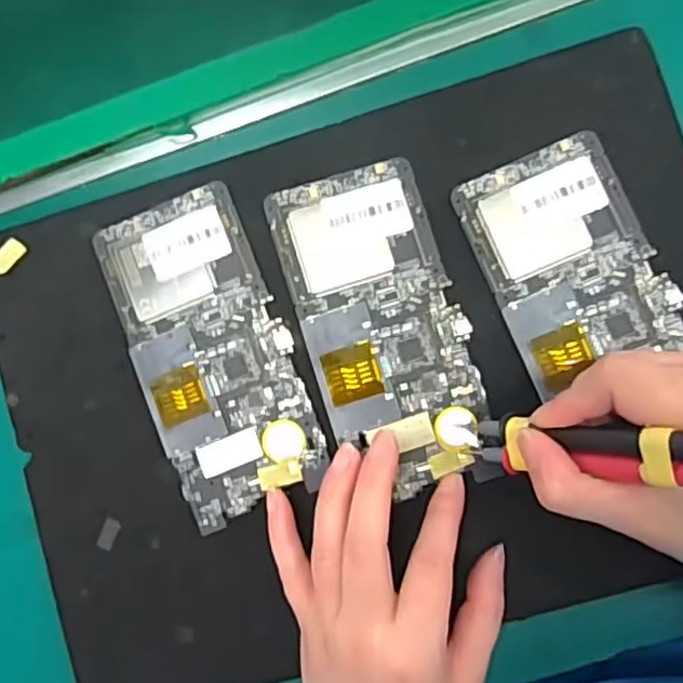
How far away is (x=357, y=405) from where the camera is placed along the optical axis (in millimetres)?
322

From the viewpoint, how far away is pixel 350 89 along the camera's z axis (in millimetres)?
351

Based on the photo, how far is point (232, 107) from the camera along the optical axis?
35.1 centimetres

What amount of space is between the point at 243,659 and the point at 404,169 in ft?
0.815

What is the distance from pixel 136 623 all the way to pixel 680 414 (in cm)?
26.2

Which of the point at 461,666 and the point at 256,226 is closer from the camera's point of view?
the point at 461,666

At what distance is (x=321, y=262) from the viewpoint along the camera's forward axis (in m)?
0.326

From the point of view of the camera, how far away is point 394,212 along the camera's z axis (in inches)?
13.00

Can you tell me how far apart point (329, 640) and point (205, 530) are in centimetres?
7.9

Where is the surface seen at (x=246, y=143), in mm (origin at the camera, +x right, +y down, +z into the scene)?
(-48, -100, 351)

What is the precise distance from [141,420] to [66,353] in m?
0.052

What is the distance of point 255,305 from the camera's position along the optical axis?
33.5 centimetres

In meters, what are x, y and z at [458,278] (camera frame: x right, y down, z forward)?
(0.055, -0.030, 0.330)

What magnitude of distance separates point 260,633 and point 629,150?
290 mm

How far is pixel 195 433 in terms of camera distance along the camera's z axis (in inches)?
13.03

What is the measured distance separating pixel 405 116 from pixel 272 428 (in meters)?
0.166

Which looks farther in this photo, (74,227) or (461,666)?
(74,227)

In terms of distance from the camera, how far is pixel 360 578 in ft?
0.926

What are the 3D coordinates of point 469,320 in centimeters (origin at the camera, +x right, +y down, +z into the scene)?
(6.0, -1.0, 32.8)

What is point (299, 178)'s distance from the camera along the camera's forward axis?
34.0 centimetres
